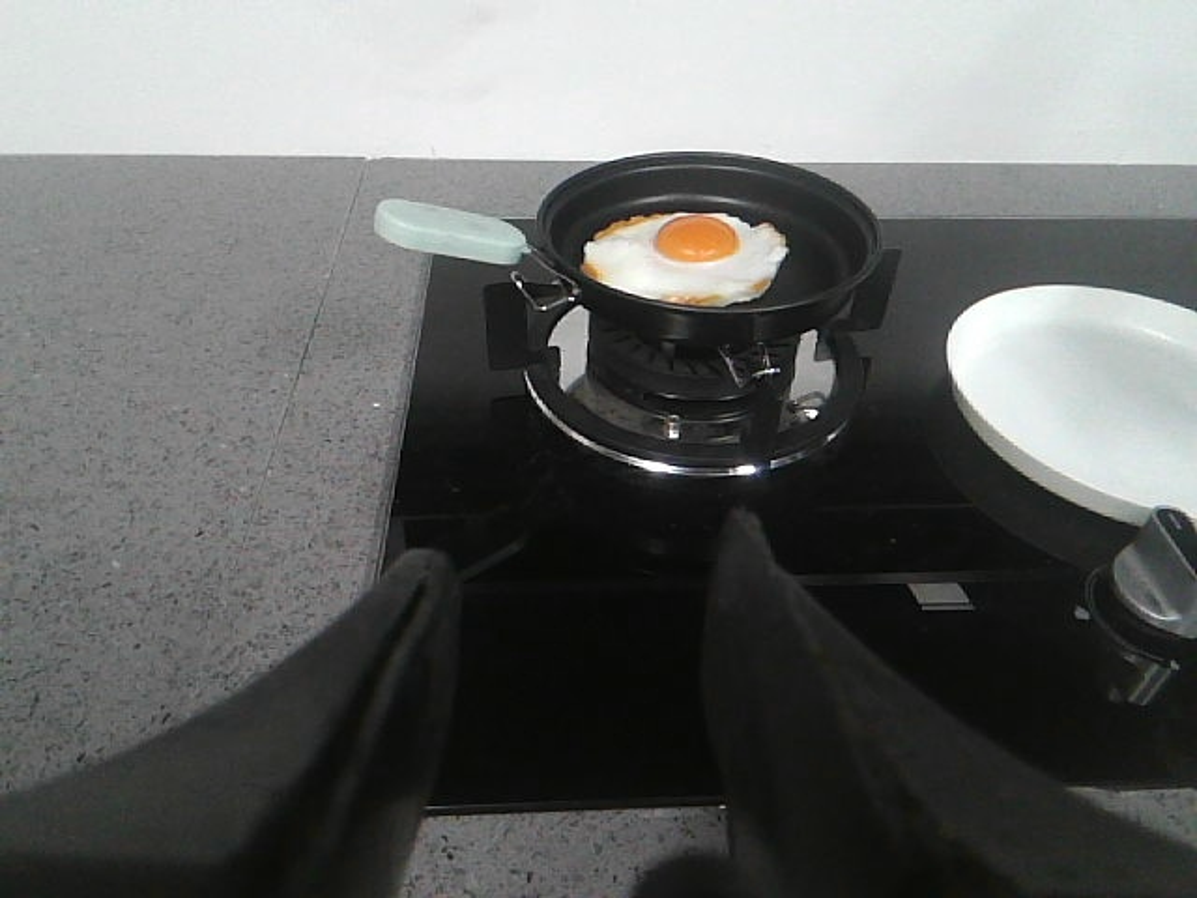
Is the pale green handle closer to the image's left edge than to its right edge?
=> yes
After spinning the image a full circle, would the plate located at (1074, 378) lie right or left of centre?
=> right
